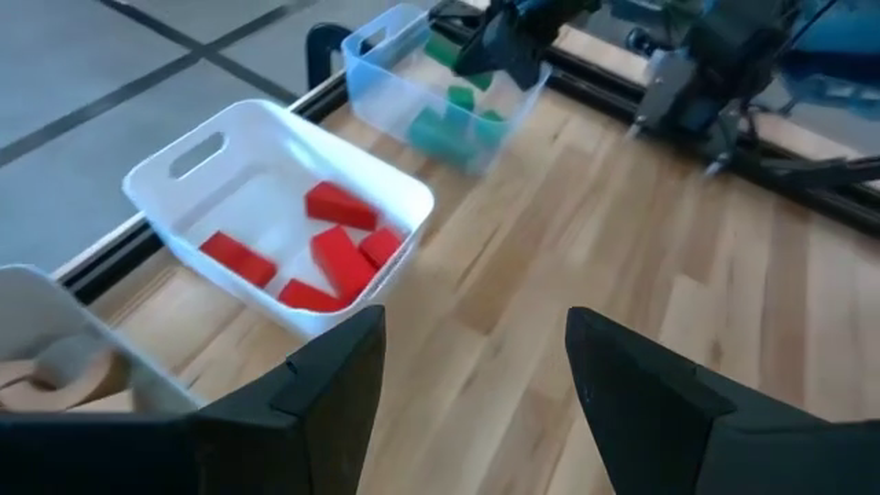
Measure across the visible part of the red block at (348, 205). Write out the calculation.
True span ≈ 6.5 cm
Endpoints: (305, 196), (376, 212)
Span in the image = √((376 - 305)² + (212 - 196)²) = 73 px
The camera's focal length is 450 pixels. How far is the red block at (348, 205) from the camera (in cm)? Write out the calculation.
Distance from the camera = focal length · true span / span in the image = 450 · 6.5 / 73 = 40.1 cm
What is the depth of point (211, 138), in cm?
38.3
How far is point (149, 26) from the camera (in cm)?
205.1
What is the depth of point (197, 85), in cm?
185.6
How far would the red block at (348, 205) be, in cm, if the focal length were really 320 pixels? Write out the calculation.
Distance from the camera = focal length · true span / span in the image = 320 · 6.5 / 73 = 28.5 cm
